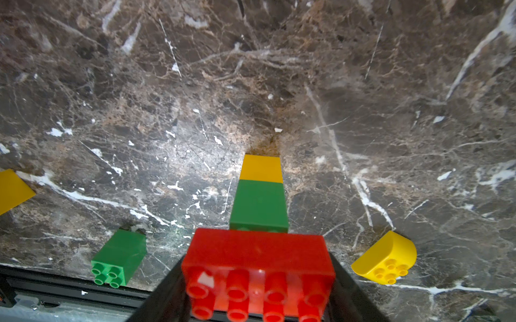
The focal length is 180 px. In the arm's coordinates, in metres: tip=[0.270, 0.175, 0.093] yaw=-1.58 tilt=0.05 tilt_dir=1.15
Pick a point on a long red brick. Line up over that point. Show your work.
Long red brick: pixel (258, 259)
Spot straight below the gripper: (258, 263)
Gap right in the image: about 0.001 m
Gap up in the image: about 0.019 m
Image right, in the arm's axes = (cos(yaw), sin(yaw)) = (cos(-1.58), sin(-1.58)) = (-0.009, -1.000)
Image up, in the arm's axes = (-sin(yaw), cos(yaw)) = (1.000, -0.009)
Move = gap right * image right + gap up * image up = 0.001 * (-0.009, -1.000) + 0.019 * (1.000, -0.009) = (0.019, -0.001) m
Goal = tip + move = (0.270, 0.175) + (0.019, -0.001) = (0.289, 0.174) m
Distance to move = sqrt(0.019^2 + (-0.001)^2) = 0.019 m
Lined up to begin with (within 0.02 m)? 0.019 < 0.02, so yes
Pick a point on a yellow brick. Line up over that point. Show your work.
Yellow brick: pixel (261, 168)
Spot straight below the gripper: (258, 263)
Gap right in the image: about 0.000 m
Gap up in the image: about 0.021 m
Image right, in the arm's axes = (cos(yaw), sin(yaw)) = (cos(-1.58), sin(-1.58)) = (-0.009, -1.000)
Image up, in the arm's axes = (-sin(yaw), cos(yaw)) = (1.000, -0.009)
Move = gap right * image right + gap up * image up = 0.000 * (-0.009, -1.000) + 0.021 * (1.000, -0.009) = (0.021, 0.000) m
Goal = tip + move = (0.270, 0.175) + (0.021, 0.000) = (0.291, 0.175) m
Distance to move = sqrt(0.021^2 + 0.000^2) = 0.021 m
Lined up to begin with (within 0.02 m)? 0.021 >= 0.02, so no
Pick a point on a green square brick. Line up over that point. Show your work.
Green square brick: pixel (119, 256)
Spot straight below the gripper: (258, 263)
Gap right in the image: about -0.146 m
Gap up in the image: about -0.078 m (as if seen from straight overhead; perspective puts the point's pixel above the landing spot)
Image right, in the arm's axes = (cos(yaw), sin(yaw)) = (cos(-1.58), sin(-1.58)) = (-0.009, -1.000)
Image up, in the arm's axes = (-sin(yaw), cos(yaw)) = (1.000, -0.009)
Move = gap right * image right + gap up * image up = -0.146 * (-0.009, -1.000) + (-0.078) * (1.000, -0.009) = (-0.077, 0.147) m
Goal = tip + move = (0.270, 0.175) + (-0.077, 0.147) = (0.193, 0.322) m
Distance to move = sqrt((-0.077)^2 + 0.147^2) = 0.166 m
Lined up to begin with (within 0.02 m)? 0.166 >= 0.02, so no
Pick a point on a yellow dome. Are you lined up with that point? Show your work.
Yellow dome: pixel (386, 260)
Spot straight below the gripper: (258, 263)
Gap right in the image: about 0.130 m
Gap up in the image: about -0.080 m
Image right, in the arm's axes = (cos(yaw), sin(yaw)) = (cos(-1.58), sin(-1.58)) = (-0.009, -1.000)
Image up, in the arm's axes = (-sin(yaw), cos(yaw)) = (1.000, -0.009)
Move = gap right * image right + gap up * image up = 0.130 * (-0.009, -1.000) + (-0.080) * (1.000, -0.009) = (-0.081, -0.129) m
Goal = tip + move = (0.270, 0.175) + (-0.081, -0.129) = (0.189, 0.046) m
Distance to move = sqrt((-0.081)^2 + (-0.129)^2) = 0.152 m
Lined up (within 0.02 m)? 0.152 >= 0.02, so no
